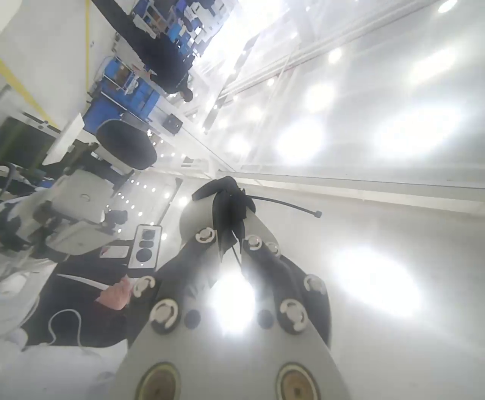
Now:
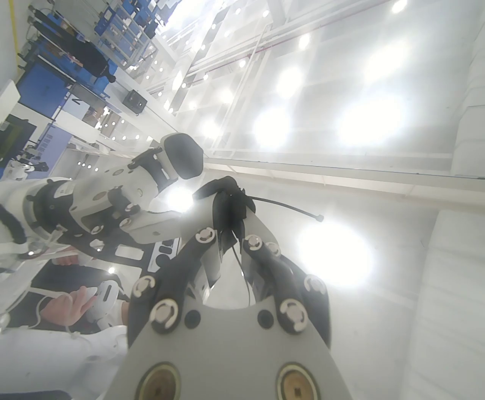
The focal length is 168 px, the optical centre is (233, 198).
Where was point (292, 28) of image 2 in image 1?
[322, 44]
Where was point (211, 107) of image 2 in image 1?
[240, 125]
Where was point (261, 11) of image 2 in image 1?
[290, 34]
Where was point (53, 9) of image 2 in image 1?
[115, 56]
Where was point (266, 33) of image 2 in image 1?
[295, 52]
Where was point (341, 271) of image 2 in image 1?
[388, 303]
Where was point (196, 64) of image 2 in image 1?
[227, 87]
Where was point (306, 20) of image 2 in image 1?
[337, 36]
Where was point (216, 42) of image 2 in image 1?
[246, 66]
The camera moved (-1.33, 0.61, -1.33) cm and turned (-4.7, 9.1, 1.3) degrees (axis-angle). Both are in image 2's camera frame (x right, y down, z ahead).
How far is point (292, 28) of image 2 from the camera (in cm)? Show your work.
In image 1: (322, 44)
Lens distortion: small
Without the rotation = (322, 44) rotated by (4.7, -9.1, -1.3) degrees = (292, 27)
Shift in y = 27 - 28 = -1 px, too small to triangulate
Depth by eye ≈ 800.7 cm
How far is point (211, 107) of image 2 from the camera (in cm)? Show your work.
In image 1: (240, 125)
Lens distortion: small
Without the rotation = (240, 125) rotated by (4.7, -9.1, -1.3) degrees = (211, 108)
Shift in y = 108 - 107 = 1 px, too small to triangulate
Depth by eye ≈ 949.1 cm
